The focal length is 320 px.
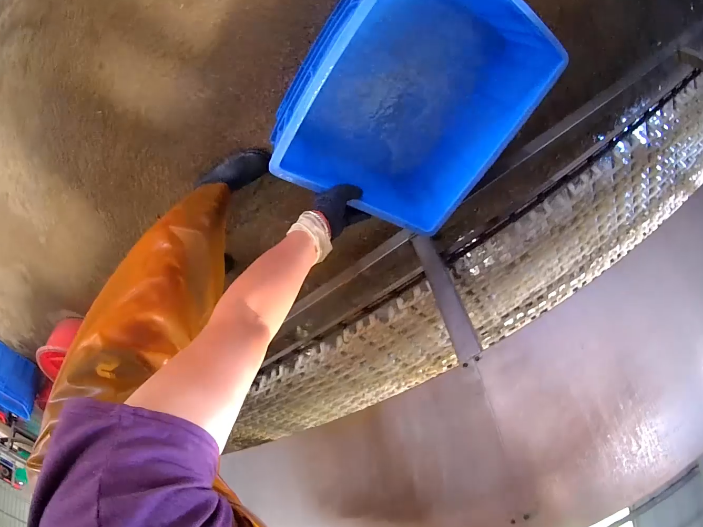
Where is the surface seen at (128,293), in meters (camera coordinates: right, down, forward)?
(-0.356, 0.048, 0.426)

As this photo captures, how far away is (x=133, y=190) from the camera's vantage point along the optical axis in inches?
32.65

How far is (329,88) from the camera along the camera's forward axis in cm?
57.1

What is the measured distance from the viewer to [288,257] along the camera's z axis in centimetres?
40.4

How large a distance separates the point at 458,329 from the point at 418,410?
0.188 m

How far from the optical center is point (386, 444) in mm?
587

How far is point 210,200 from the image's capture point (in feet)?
2.149

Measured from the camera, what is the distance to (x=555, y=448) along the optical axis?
37.8 cm

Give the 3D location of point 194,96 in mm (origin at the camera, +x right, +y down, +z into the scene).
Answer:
(-400, -431, 676)

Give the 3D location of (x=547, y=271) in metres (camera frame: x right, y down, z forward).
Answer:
(0.656, 0.025, 0.943)

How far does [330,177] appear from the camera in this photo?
58.6 centimetres

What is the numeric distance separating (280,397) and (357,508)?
825mm

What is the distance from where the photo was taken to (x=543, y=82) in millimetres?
437

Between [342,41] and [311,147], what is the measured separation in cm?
23.3

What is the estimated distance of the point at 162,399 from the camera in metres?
0.176
